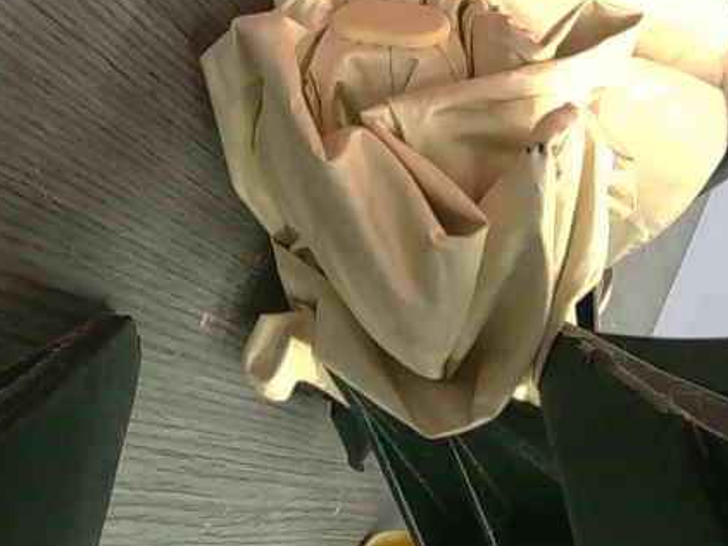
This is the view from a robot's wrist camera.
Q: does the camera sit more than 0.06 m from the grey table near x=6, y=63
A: Yes.
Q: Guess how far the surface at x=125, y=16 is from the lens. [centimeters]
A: It's 13 cm away.
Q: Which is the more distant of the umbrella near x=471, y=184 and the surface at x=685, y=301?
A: The surface at x=685, y=301 sits farther back.
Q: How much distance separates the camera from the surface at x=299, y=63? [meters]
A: Its depth is about 0.14 m.
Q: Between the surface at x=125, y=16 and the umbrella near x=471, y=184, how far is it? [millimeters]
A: Around 76 mm, point to point.
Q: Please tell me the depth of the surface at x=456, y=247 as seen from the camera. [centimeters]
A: Estimated at 12 cm.
